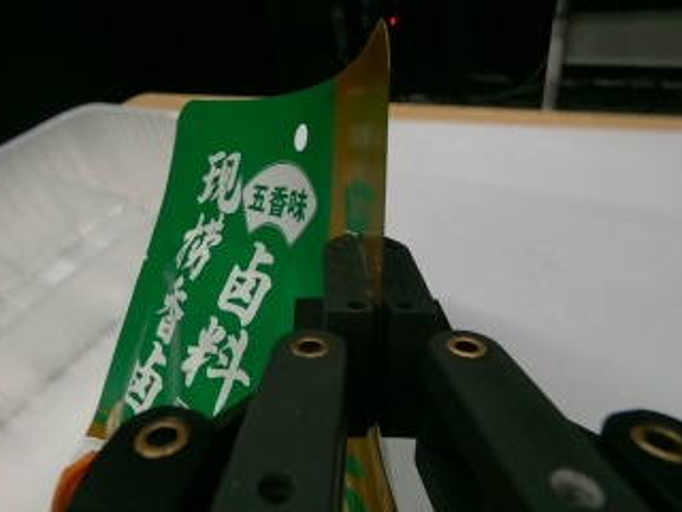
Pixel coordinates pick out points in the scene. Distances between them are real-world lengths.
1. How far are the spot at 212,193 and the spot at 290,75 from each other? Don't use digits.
one hundred fifty-three centimetres
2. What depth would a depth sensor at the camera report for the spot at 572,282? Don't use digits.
twenty-seven centimetres
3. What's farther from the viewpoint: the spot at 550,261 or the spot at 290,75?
the spot at 290,75
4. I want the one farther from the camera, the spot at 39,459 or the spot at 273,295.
the spot at 39,459
